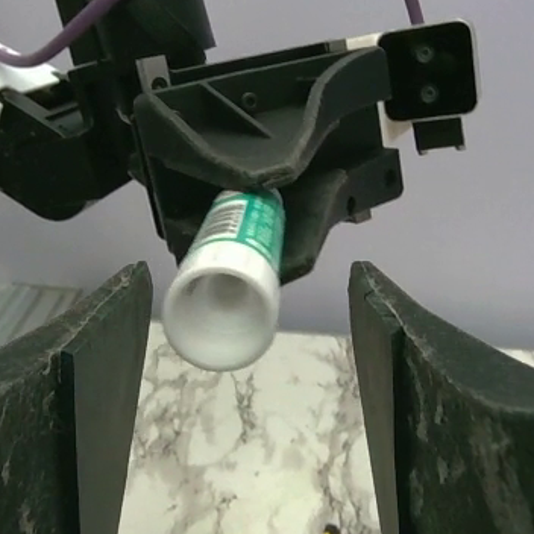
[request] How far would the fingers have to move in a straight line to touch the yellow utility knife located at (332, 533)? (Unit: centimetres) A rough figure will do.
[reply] 44 centimetres
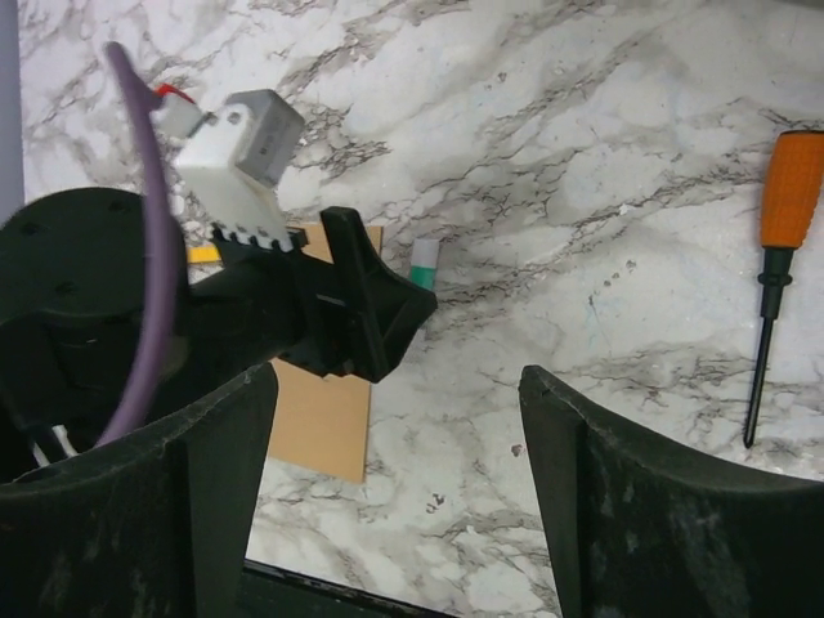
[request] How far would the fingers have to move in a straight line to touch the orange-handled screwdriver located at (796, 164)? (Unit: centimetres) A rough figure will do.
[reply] 27 centimetres
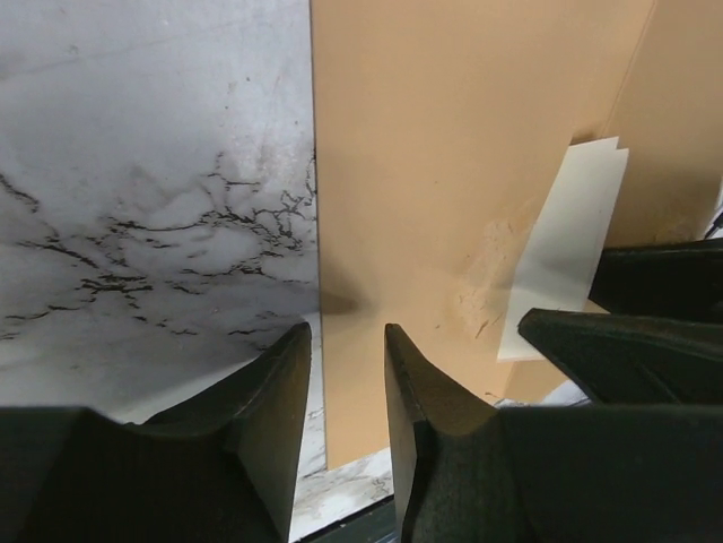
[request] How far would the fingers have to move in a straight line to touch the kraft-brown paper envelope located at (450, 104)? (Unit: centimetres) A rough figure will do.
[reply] 8 centimetres
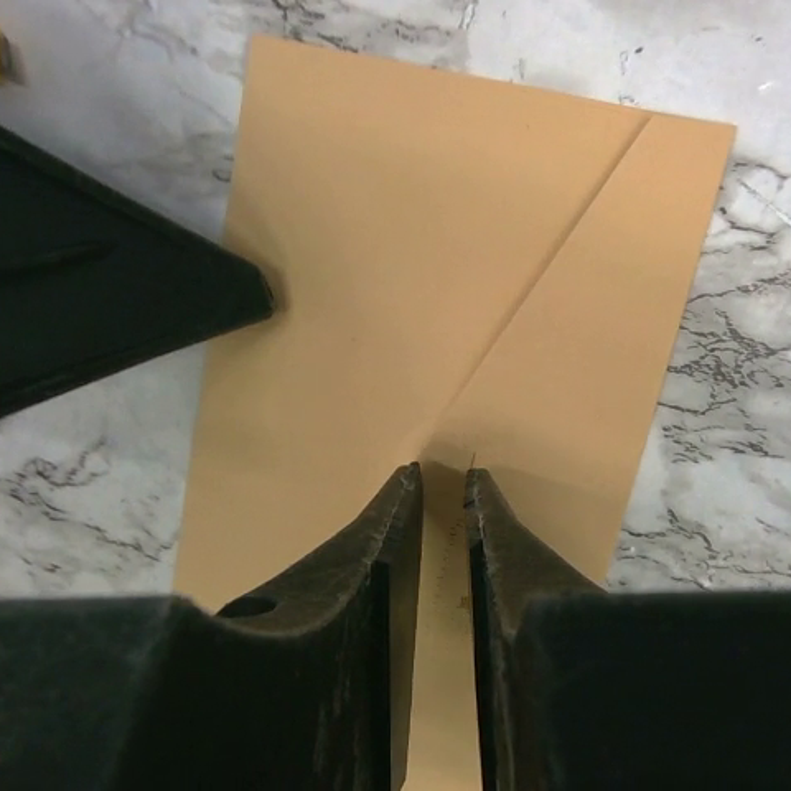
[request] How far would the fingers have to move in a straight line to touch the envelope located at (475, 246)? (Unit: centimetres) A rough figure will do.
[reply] 5 centimetres
